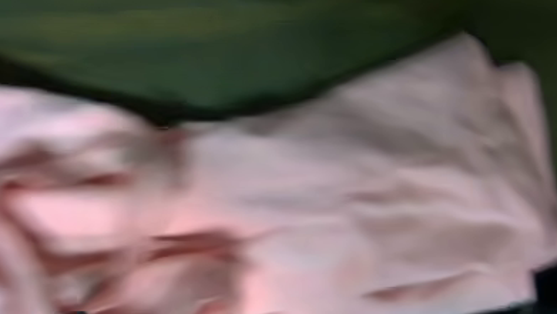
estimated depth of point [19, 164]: 9.9 inches.
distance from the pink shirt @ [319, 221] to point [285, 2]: 4.4 inches.
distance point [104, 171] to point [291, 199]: 3.9 inches.
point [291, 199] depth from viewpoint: 9.4 inches.
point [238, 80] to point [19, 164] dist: 4.9 inches.
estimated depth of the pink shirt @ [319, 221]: 9.4 inches.
